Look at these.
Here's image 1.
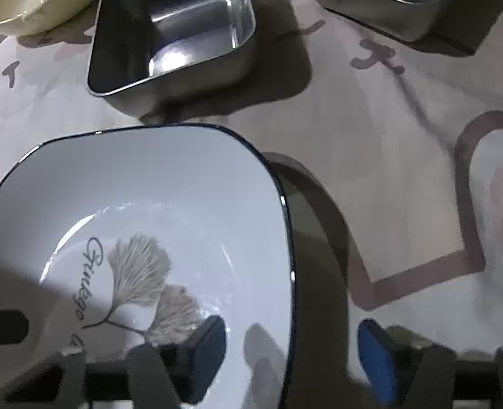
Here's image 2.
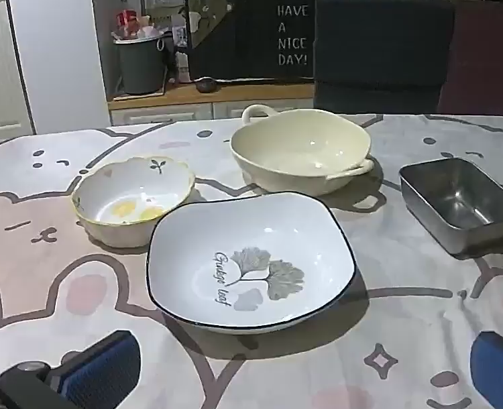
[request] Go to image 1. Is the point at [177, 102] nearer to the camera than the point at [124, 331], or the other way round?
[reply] the point at [124, 331]
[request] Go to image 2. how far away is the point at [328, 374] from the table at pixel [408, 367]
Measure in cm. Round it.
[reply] roughly 7 centimeters
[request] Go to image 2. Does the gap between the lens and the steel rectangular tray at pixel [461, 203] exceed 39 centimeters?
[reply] yes
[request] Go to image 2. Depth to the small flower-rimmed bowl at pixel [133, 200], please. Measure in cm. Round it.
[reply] Roughly 62 centimeters from the viewpoint.
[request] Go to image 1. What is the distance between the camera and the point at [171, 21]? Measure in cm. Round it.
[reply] I'd estimate 30 centimeters.
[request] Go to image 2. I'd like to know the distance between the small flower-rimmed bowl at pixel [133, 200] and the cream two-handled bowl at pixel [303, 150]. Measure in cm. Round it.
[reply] That's roughly 24 centimeters.
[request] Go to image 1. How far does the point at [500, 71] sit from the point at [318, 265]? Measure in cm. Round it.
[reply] 17 centimeters
